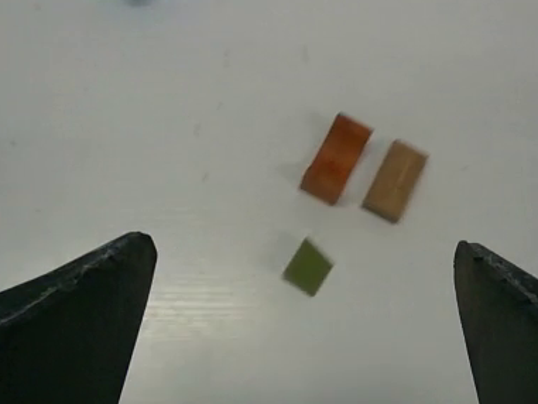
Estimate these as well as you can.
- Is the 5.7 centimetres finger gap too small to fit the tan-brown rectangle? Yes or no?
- No.
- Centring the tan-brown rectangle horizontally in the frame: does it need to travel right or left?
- Left.
